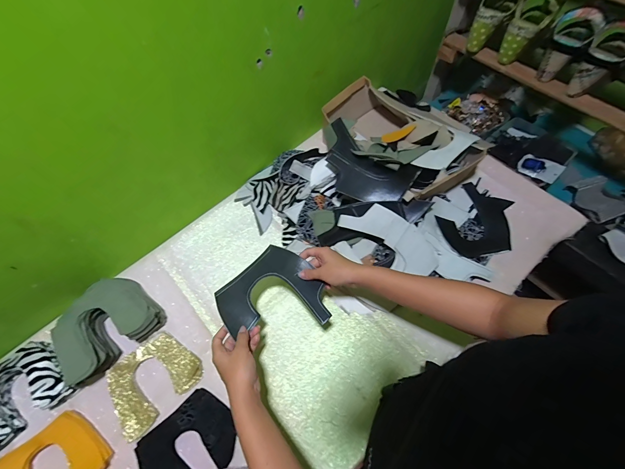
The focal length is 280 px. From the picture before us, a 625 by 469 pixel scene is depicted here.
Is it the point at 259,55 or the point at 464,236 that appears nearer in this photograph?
the point at 259,55

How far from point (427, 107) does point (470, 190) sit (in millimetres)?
304

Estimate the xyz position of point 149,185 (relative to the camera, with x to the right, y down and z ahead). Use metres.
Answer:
(-0.316, -0.094, 0.552)

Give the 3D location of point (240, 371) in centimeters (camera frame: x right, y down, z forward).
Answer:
(-10.4, 19.7, 40.9)

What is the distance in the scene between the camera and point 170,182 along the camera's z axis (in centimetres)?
58.4

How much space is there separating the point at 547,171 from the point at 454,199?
343mm

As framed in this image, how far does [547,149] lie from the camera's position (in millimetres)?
861

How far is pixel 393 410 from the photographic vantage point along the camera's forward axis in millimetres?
425

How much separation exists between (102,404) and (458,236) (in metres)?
0.80

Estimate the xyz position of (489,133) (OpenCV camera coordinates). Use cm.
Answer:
(53.9, -30.7, 86.9)

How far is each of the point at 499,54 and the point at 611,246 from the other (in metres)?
0.58

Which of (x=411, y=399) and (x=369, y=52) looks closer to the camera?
(x=411, y=399)

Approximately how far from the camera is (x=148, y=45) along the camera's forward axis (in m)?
0.43

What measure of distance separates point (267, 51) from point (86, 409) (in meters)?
0.76

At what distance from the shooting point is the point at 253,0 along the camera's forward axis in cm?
47.6

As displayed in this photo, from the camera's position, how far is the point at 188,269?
25.36 inches

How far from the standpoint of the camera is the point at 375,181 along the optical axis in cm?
58.8

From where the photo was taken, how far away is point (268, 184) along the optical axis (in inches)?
27.98

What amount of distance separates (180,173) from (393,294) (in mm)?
480

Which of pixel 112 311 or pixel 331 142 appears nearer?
pixel 112 311

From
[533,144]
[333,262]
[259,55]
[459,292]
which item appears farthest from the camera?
[533,144]

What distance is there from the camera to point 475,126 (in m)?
0.88

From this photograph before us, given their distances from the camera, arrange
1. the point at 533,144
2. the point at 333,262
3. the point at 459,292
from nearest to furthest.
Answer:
the point at 459,292
the point at 333,262
the point at 533,144
